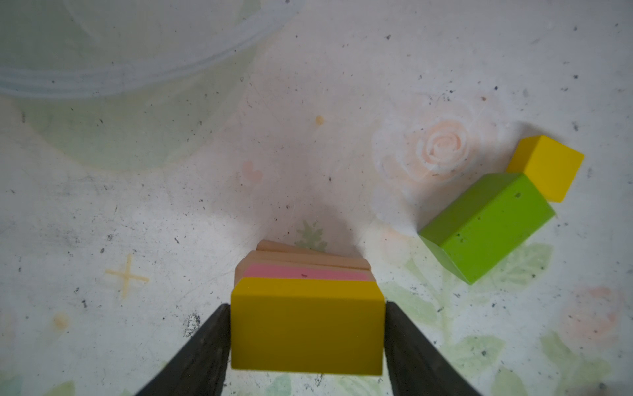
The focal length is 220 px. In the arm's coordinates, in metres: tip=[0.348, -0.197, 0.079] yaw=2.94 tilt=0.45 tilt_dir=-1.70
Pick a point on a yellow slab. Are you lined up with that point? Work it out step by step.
Yellow slab: pixel (307, 322)
Where the gripper would land: (306, 319)
Gap right in the picture: about 0.000 m
Gap up in the picture: about 0.004 m
Picture right, in the arm's axes = (cos(yaw), sin(yaw)) = (cos(2.94), sin(2.94)) = (-0.980, 0.200)
Picture up, in the arm's axes = (-sin(yaw), cos(yaw)) = (-0.200, -0.980)
Move = gap right * picture right + gap up * picture up = 0.000 * (-0.980, 0.200) + 0.004 * (-0.200, -0.980) = (-0.001, -0.004) m
New position = tip + move = (0.348, -0.197) + (-0.001, -0.004) = (0.347, -0.201) m
Distance to move = sqrt((-0.001)^2 + (-0.004)^2) = 0.004 m
Lined up (within 0.02 m)? 0.004 < 0.02, so yes
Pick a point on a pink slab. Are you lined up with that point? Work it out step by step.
Pink slab: pixel (305, 273)
Where the gripper would land: (306, 319)
Gap right in the picture: about -0.001 m
Gap up in the picture: about 0.015 m
Picture right, in the arm's axes = (cos(yaw), sin(yaw)) = (cos(2.94), sin(2.94)) = (-0.980, 0.200)
Picture up, in the arm's axes = (-sin(yaw), cos(yaw)) = (-0.200, -0.980)
Move = gap right * picture right + gap up * picture up = -0.001 * (-0.980, 0.200) + 0.015 * (-0.200, -0.980) = (-0.002, -0.015) m
New position = tip + move = (0.348, -0.197) + (-0.002, -0.015) = (0.346, -0.212) m
Distance to move = sqrt((-0.002)^2 + (-0.015)^2) = 0.015 m
Lined up (within 0.02 m)? 0.015 < 0.02, so yes
